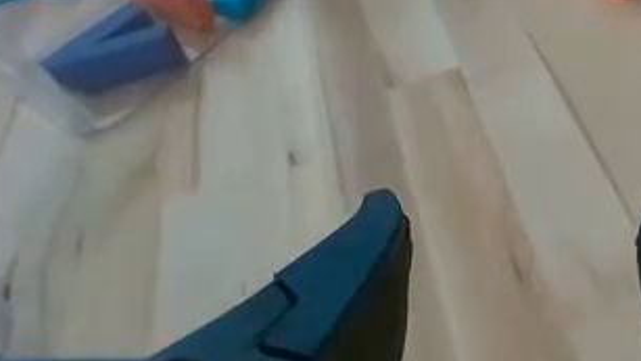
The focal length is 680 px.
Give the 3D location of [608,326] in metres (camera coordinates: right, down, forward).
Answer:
(0.111, 0.058, 0.252)

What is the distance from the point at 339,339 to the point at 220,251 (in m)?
0.289

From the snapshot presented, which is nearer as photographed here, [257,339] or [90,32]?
[257,339]

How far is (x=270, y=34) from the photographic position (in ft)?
1.514

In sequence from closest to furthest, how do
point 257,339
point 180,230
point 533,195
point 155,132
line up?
point 257,339 < point 533,195 < point 180,230 < point 155,132

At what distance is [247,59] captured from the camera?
45.2cm

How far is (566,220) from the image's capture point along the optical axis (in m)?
0.288

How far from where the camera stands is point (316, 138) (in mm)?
380

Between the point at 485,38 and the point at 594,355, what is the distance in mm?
202

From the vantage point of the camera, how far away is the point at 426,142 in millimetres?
348

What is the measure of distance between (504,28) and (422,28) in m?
0.053

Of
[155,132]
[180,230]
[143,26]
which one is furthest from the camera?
[143,26]

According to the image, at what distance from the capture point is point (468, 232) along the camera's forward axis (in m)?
0.304

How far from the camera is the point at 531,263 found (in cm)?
28.2

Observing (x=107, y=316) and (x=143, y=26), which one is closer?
(x=107, y=316)

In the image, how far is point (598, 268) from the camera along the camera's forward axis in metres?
0.269

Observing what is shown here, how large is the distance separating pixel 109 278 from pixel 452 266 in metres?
0.174

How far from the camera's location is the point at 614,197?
0.286 meters

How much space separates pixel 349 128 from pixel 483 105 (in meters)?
0.075

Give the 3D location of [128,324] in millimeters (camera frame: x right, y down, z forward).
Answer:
(-86, 65, 344)

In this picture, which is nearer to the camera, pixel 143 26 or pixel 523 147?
pixel 523 147

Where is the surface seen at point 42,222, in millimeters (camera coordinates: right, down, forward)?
(-149, 21, 414)

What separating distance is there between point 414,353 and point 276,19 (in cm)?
27.2
